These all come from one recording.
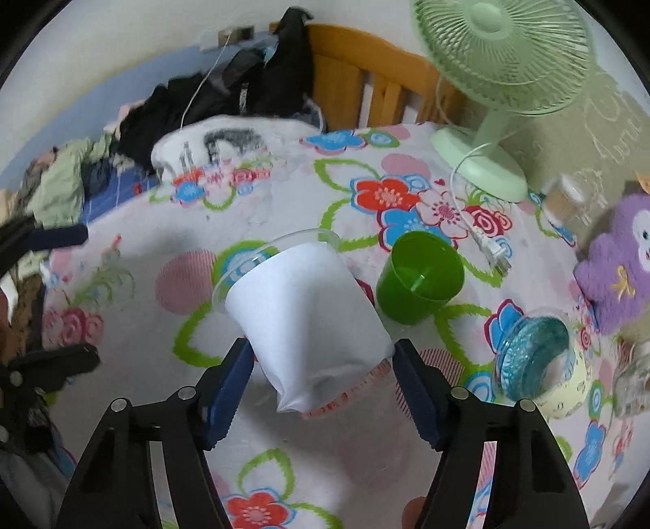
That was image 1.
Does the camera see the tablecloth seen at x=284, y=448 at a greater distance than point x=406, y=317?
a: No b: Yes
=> a
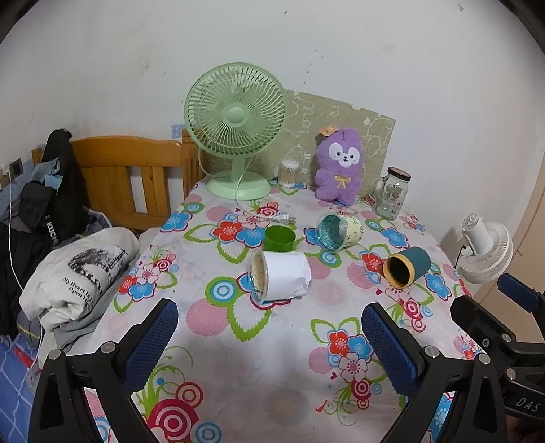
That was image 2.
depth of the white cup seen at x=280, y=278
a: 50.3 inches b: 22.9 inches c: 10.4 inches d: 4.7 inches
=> c
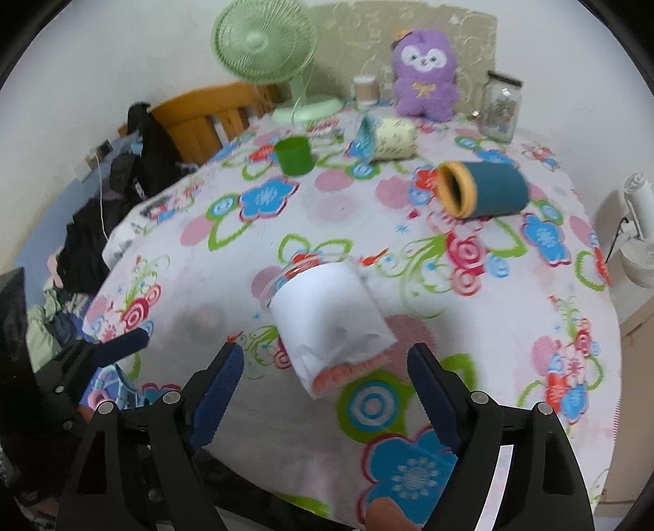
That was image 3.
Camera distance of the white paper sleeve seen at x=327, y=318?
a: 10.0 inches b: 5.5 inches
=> b
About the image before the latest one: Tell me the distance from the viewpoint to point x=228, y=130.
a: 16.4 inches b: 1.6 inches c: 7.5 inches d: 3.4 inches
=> a
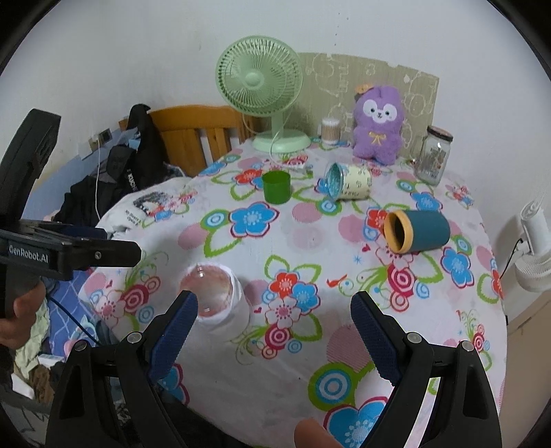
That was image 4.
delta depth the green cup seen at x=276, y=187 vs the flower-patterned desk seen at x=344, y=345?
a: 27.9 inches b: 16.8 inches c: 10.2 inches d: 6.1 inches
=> d
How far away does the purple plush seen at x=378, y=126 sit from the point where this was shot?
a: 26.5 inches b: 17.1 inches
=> b
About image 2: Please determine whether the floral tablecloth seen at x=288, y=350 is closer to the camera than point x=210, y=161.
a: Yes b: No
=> a
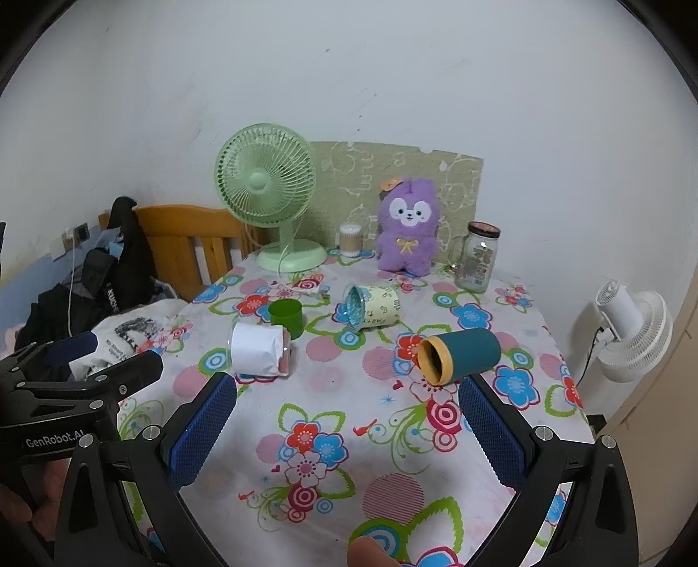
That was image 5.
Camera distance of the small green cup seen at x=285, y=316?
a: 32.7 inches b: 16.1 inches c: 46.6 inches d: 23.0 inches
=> b
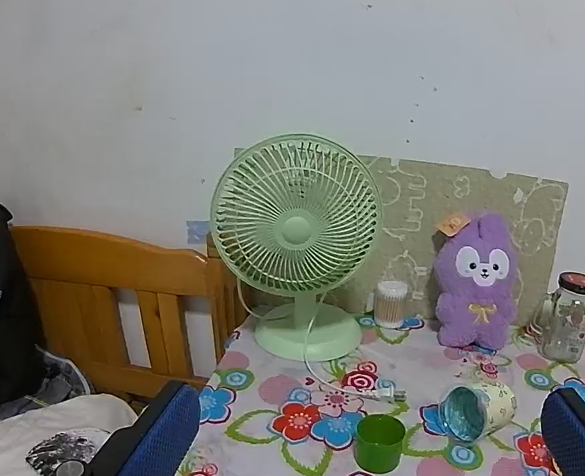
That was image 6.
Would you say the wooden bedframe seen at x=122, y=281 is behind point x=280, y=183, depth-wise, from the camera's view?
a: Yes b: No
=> a
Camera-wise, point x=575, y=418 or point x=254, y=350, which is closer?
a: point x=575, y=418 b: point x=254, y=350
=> a
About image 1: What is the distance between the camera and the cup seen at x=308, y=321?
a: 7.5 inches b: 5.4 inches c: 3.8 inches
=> c
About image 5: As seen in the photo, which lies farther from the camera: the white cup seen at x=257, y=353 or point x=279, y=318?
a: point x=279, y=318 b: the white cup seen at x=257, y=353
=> a
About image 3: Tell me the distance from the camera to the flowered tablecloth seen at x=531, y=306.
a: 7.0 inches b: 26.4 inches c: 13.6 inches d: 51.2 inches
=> a
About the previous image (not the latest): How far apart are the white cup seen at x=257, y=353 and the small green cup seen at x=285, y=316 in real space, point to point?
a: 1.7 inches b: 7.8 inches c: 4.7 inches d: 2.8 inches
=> c
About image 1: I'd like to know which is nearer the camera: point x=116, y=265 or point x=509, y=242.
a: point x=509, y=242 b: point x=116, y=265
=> b
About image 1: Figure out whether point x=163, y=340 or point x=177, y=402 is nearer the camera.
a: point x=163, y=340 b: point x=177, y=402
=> b
